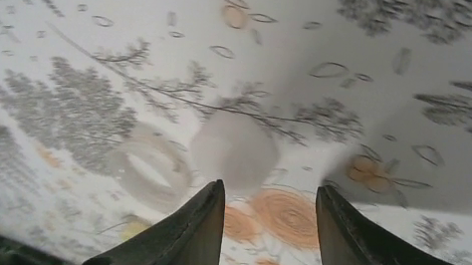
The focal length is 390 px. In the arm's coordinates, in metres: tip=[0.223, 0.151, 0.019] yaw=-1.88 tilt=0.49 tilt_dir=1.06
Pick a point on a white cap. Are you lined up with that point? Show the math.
White cap: at (234, 151)
Going straight down, the gripper lands at: (281, 175)
Offset right in the image ≈ -0.020 m
Offset up in the image ≈ 0.005 m
Image right, in the arm's axes = (cos(yaw), sin(yaw)) = (cos(-1.88), sin(-1.88)) = (-0.304, -0.953)
Image up, in the arm's axes = (-sin(yaw), cos(yaw)) = (0.953, -0.304)
Move = offset right × image right + offset up × image up = -0.020 × (-0.304, -0.953) + 0.005 × (0.953, -0.304) = (0.011, 0.018) m
New position = tip + move = (0.223, 0.151) + (0.011, 0.018) = (0.234, 0.169) m
Length of the move = √(0.011² + 0.018²) = 0.021 m
Lined up (within 0.02 m)? 0.021 ≥ 0.02, so no
